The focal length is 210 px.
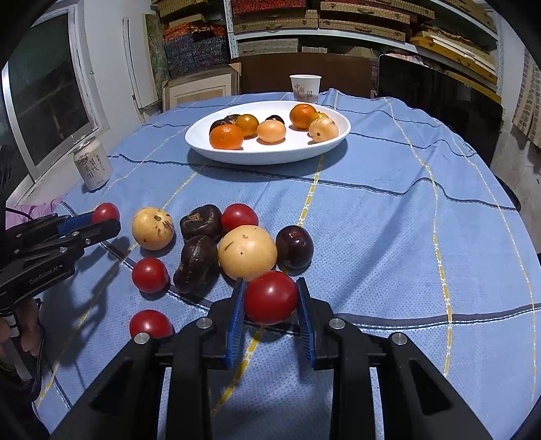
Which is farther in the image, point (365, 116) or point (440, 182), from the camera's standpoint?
point (365, 116)

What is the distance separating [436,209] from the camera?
0.172 meters

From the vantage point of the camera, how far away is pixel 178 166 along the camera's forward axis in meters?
0.292

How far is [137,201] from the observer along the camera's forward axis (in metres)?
0.242

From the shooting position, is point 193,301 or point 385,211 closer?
point 193,301

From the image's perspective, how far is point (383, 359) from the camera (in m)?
0.059

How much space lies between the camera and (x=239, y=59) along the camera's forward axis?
107.6 cm

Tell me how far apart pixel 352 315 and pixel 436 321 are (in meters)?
0.073

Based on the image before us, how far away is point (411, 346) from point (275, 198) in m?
0.183

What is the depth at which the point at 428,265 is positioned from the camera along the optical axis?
14.2 centimetres

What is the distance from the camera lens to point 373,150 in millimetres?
287

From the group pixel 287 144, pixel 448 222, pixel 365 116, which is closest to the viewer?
pixel 448 222

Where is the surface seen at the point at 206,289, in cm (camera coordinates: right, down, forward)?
(-4.9, 5.3, 14.9)

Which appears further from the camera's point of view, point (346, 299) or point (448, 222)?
point (448, 222)

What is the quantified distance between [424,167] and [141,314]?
0.343 m

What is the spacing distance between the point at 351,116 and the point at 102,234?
486 mm

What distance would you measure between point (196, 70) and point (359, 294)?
173.6 cm

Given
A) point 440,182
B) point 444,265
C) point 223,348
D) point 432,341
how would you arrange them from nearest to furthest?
point 223,348, point 432,341, point 444,265, point 440,182

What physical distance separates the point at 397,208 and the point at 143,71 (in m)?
1.757

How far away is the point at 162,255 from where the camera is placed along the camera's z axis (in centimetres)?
17.7

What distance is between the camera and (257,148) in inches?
11.31

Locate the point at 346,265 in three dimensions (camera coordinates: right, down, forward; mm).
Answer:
(60, 35, 155)

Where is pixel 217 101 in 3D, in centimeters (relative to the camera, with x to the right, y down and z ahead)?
(-16.7, -37.7, 58.0)
